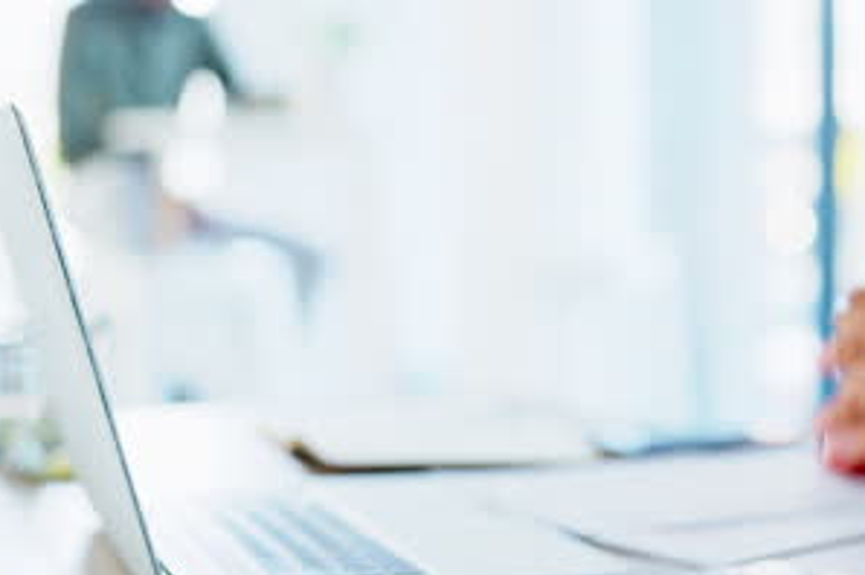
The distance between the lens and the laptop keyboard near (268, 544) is 1.158 meters.
